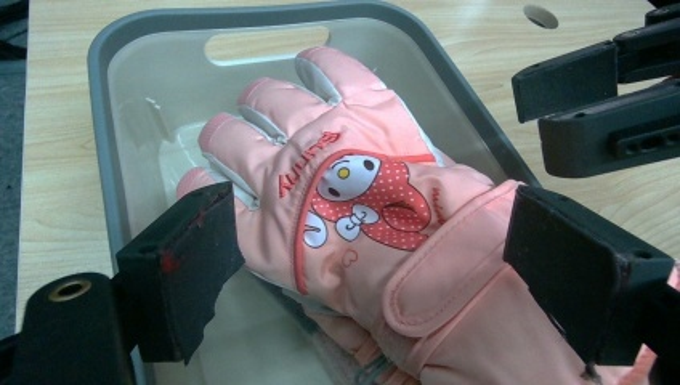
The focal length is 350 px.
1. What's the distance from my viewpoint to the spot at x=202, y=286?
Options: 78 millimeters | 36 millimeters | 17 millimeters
78 millimeters
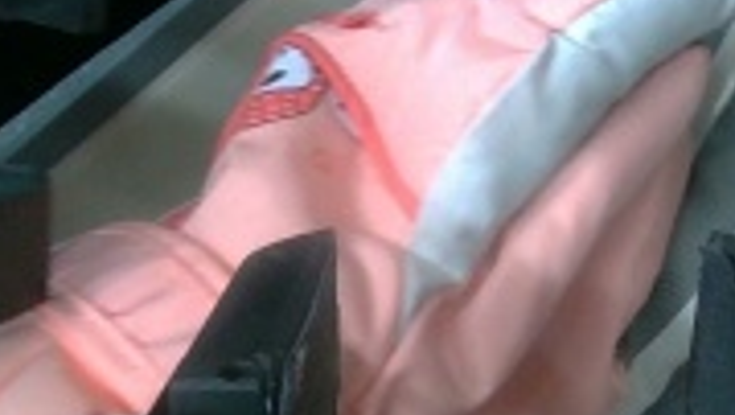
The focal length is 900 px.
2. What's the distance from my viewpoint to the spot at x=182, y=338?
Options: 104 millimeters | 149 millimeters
104 millimeters
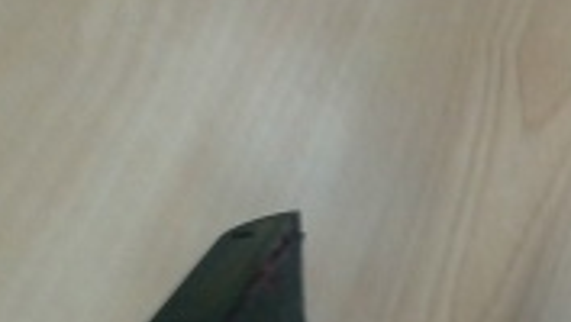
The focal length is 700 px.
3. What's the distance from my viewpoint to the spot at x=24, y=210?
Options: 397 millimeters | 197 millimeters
197 millimeters
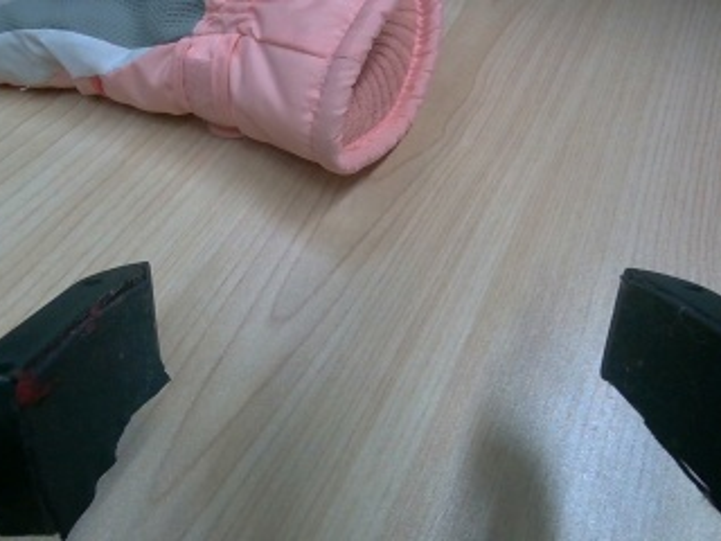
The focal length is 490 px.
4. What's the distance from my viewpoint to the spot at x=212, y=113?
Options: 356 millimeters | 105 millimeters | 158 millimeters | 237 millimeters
158 millimeters
